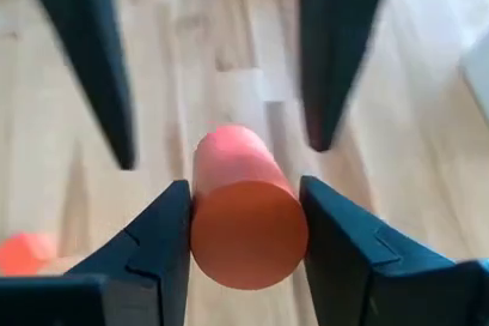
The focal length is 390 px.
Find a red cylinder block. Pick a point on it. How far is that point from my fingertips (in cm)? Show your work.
Where the fingertips would meet: at (241, 195), depth: about 10.9 cm
Red cylinder block: at (245, 217), depth: about 9.1 cm
Ahead = object depth - fingertip depth = 9.1 - 10.9 = -1.8 cm
Right of the fingertips: about -0.1 cm
Down from the fingertips: about 0.2 cm
Straight-line distance = sqrt(ahead^2 + right^2 + down^2) = sqrt((-1.8)^2 + (-0.1)^2 + 0.2^2) = 1.8 cm
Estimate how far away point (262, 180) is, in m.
0.091
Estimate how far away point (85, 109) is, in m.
0.410
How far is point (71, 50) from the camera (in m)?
0.088
